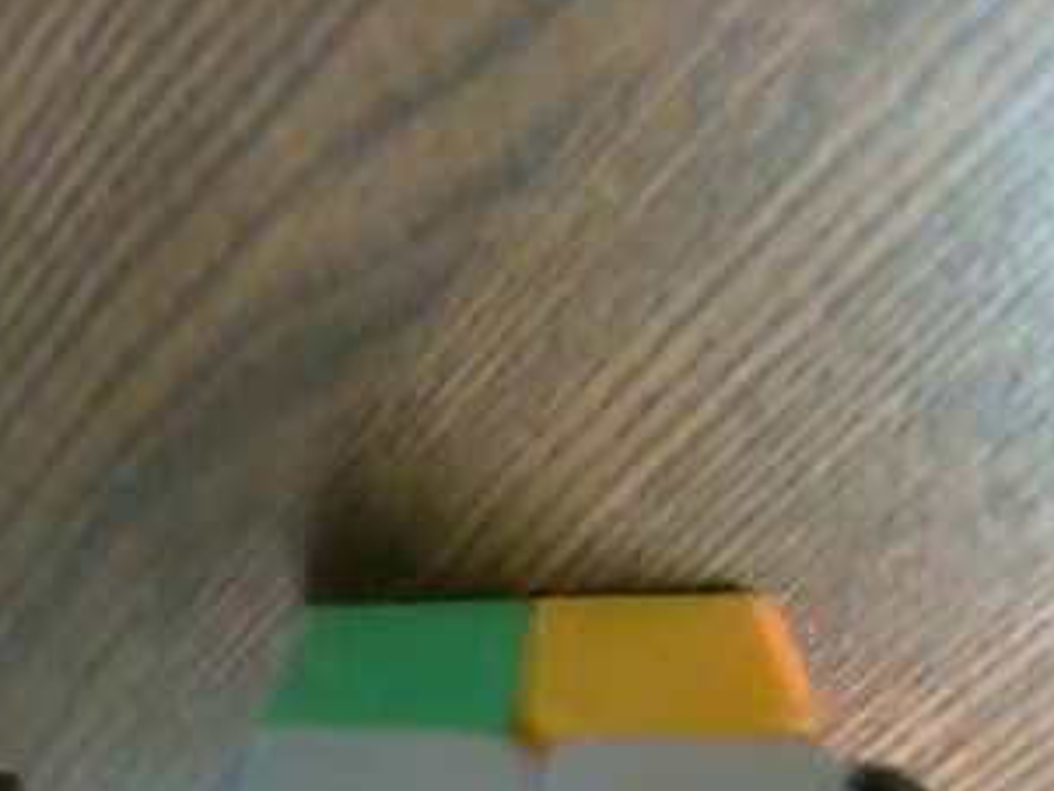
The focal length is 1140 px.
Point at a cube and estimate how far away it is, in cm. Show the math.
Pixel: (670, 666)
Endpoints: (535, 671), (801, 662)
Apparent span = sqrt((801 - 535)^2 + (671 - 662)^2) = 266 px
Actual span: about 2.5 cm
Distance from the camera = focal length * actual span / apparent span = 1140 * 2.5 / 266 = 10.7 cm
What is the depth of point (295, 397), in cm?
11.7
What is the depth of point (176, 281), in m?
0.114
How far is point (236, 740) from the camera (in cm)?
13.2
